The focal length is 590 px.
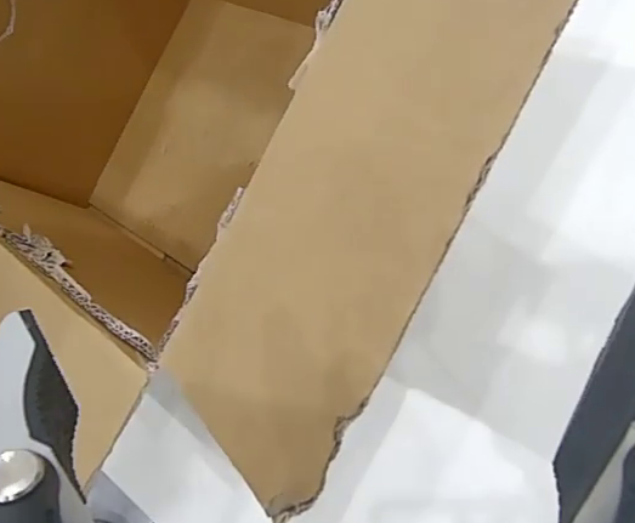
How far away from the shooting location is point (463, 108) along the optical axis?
0.641 ft

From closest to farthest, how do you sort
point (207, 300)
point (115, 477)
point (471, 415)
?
point (207, 300) → point (471, 415) → point (115, 477)

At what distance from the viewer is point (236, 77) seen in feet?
1.591

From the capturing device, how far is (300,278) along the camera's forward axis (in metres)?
0.228

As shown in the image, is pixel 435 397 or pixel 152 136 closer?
pixel 435 397

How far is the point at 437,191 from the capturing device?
19.6 cm

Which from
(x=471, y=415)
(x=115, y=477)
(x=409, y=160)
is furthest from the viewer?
(x=115, y=477)

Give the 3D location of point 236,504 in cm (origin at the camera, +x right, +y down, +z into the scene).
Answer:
(-5.7, 17.1, 41.8)

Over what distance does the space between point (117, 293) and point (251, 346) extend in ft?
0.457

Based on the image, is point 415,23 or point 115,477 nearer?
point 415,23

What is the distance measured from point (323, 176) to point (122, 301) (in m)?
0.162

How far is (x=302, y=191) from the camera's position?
0.775 feet

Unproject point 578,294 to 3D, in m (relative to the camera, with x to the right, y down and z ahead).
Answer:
(0.149, 0.021, 0.328)

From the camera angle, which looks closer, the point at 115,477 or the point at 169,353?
the point at 169,353

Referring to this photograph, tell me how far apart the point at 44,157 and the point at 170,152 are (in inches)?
4.12

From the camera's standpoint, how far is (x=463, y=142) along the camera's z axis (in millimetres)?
192

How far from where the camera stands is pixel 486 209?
1.199ft

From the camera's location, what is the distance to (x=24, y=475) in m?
0.083

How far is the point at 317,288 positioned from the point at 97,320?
0.129 metres

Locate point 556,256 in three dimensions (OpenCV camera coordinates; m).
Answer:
(0.140, 0.000, 0.338)

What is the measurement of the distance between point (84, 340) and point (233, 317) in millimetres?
85

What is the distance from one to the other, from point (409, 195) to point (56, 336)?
7.57 inches

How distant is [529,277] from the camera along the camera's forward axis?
0.344m
